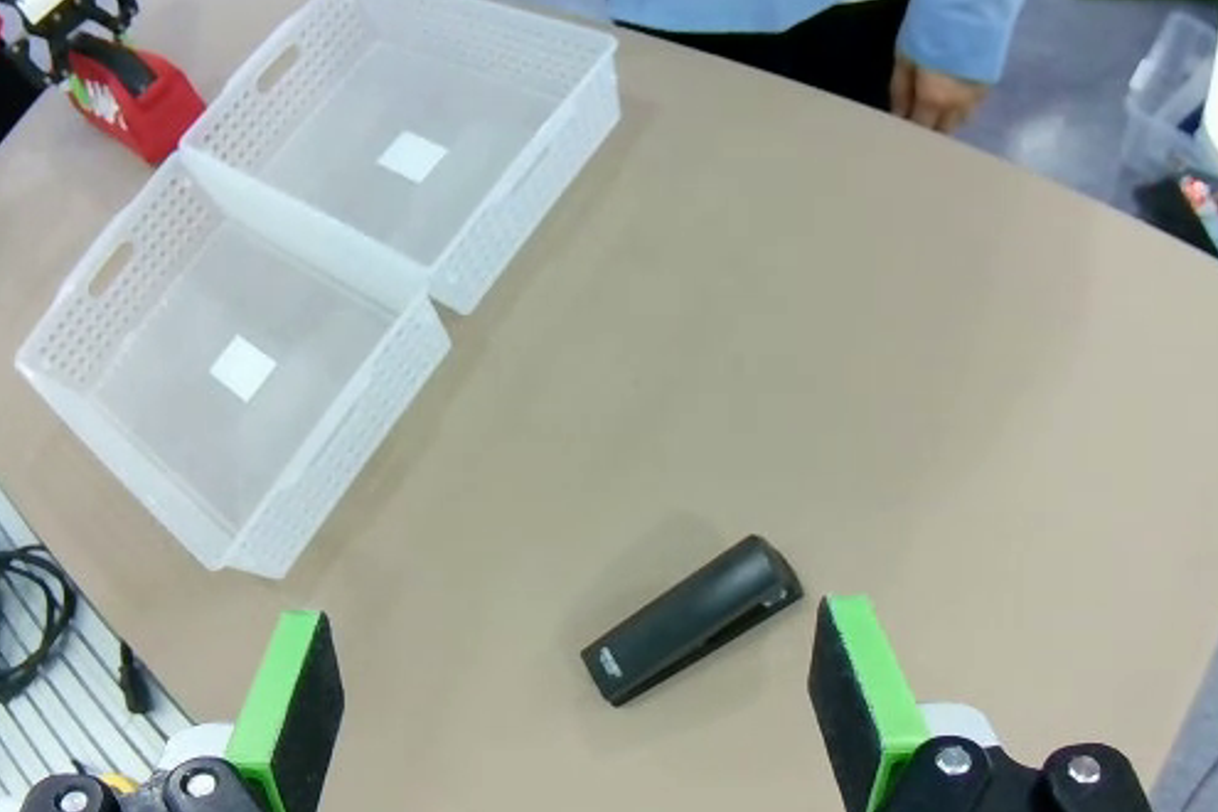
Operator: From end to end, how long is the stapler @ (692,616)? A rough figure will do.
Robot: 5 inches.
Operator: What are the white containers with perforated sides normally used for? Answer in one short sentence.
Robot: They are normally used for storing and organizing items.
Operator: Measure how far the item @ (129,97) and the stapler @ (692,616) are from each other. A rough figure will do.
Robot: 25 inches.
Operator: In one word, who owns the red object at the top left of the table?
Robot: Unknown
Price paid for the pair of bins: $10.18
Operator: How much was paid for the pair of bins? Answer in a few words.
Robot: $10.18
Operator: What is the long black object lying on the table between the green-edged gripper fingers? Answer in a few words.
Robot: A black stapler
